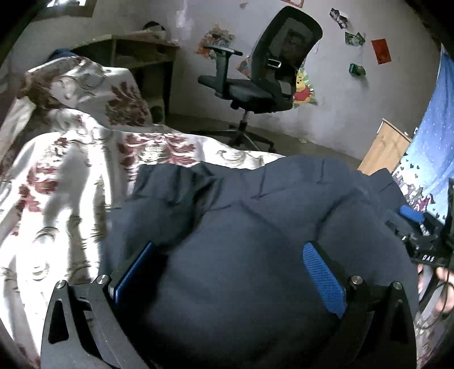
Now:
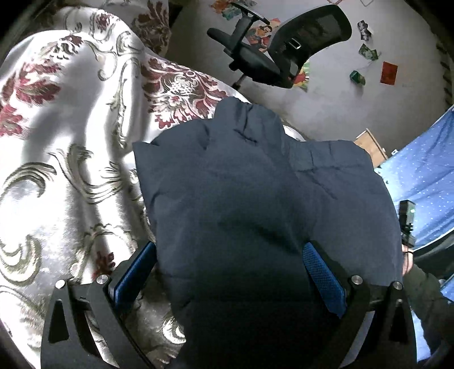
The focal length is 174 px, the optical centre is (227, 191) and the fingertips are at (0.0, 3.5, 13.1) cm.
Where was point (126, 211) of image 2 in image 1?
[102, 253]
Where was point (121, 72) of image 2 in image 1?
[98, 158]
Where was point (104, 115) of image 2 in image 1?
[93, 192]
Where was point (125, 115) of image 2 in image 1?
[106, 190]
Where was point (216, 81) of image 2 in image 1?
[186, 136]
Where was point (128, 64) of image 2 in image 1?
[101, 152]
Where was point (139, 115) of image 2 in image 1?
[119, 186]
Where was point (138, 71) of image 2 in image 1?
[110, 155]
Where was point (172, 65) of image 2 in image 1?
[144, 136]
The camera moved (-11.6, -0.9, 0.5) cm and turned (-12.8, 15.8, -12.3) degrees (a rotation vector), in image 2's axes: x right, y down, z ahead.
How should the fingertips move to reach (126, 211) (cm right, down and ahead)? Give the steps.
Same point in image 1: (102, 253)
Lens distortion: too large to triangulate
Depth ≈ 11.1 cm
Right of the camera ≈ -7.4 cm
Down from the camera ≈ 1.5 cm
Offset = (right, down, depth) - fingertips = (-7.4, 1.5, 11.1) - (0.0, 3.5, 13.1) = (-7.4, -2.0, -2.0) cm
Between the fingers? no
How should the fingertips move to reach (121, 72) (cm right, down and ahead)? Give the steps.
Same point in image 1: (98, 158)
Lens distortion: too large to triangulate
Depth ≈ 12.7 cm
Right of the camera ≈ -11.5 cm
Down from the camera ≈ -12.8 cm
Offset = (right, down, depth) - fingertips = (-11.5, -12.8, 12.7) - (0.0, 3.5, 13.1) = (-11.5, -16.3, -0.4) cm
Between the fingers? no
